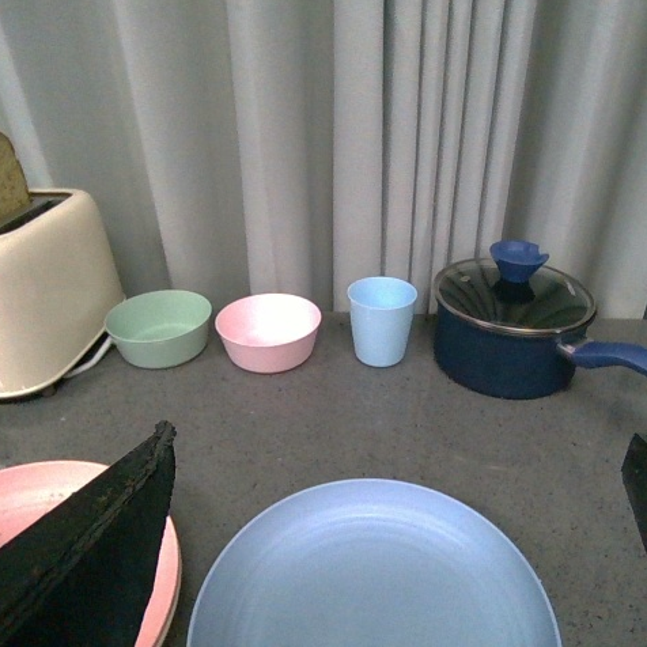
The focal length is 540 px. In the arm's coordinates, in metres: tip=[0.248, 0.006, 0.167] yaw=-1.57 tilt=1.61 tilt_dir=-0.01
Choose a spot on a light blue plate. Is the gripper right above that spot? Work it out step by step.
Light blue plate: at (373, 574)
Where the gripper would land: below the picture
Error right in the picture ≈ 0.001 m
Error up in the picture ≈ 0.177 m
Picture right, in the arm's axes = (cos(yaw), sin(yaw)) = (cos(-1.57), sin(-1.57)) = (0.001, -1.000)
Picture up, in the arm's axes = (-sin(yaw), cos(yaw)) = (1.000, 0.001)
Move = error right × picture right + error up × picture up = 0.001 × (0.001, -1.000) + 0.177 × (1.000, 0.001) = (0.177, -0.001) m
New position = tip + move = (0.248, 0.006) + (0.177, -0.001) = (0.425, 0.005) m
Distance to move = √(0.177² + (-0.001)²) = 0.177 m
Lined up (within 0.02 m)? 0.177 ≥ 0.02, so no
